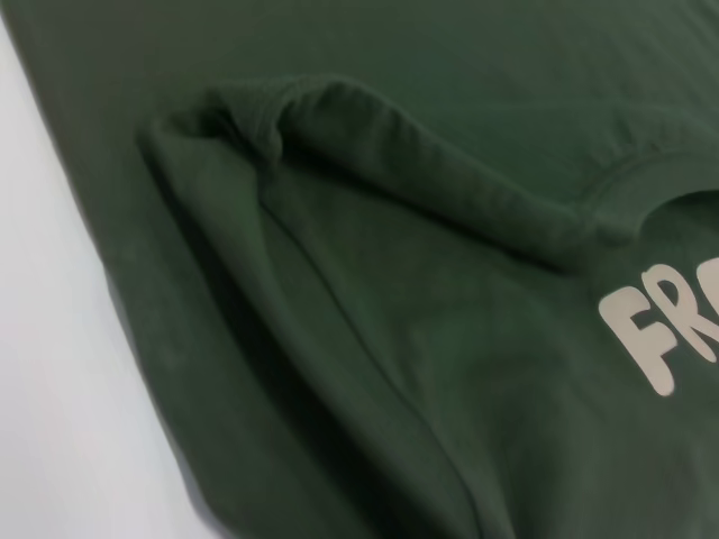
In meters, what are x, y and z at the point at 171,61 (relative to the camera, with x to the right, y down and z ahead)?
(-0.069, -0.082, 0.263)

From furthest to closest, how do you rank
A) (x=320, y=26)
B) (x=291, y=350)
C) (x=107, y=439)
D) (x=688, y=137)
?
(x=688, y=137), (x=320, y=26), (x=291, y=350), (x=107, y=439)

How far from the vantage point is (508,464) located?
0.229 metres

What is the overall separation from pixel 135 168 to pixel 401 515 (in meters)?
0.141

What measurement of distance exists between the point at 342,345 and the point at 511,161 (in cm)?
14.6

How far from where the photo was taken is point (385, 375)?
0.226 metres

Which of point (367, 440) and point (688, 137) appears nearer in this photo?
point (367, 440)

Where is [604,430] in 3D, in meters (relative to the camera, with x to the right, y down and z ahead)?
(0.093, 0.058, 0.253)

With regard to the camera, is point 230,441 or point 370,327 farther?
point 370,327

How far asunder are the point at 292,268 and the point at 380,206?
0.178 ft

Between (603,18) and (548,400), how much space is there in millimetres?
301

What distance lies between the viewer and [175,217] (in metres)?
0.229

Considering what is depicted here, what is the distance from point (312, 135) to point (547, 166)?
5.28 inches

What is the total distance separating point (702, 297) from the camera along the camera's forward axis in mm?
327

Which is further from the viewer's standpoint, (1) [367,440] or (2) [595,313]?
(2) [595,313]

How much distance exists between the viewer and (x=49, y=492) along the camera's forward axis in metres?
0.172

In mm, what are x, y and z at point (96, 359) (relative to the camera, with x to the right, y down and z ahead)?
(-72, 24, 194)

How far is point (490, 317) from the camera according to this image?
0.264 meters

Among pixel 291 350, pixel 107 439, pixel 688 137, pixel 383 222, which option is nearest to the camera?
pixel 107 439

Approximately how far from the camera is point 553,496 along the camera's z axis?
228 mm

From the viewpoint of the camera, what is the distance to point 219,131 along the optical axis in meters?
0.249

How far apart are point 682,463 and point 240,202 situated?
192mm

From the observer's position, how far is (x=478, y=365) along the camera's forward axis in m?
0.248
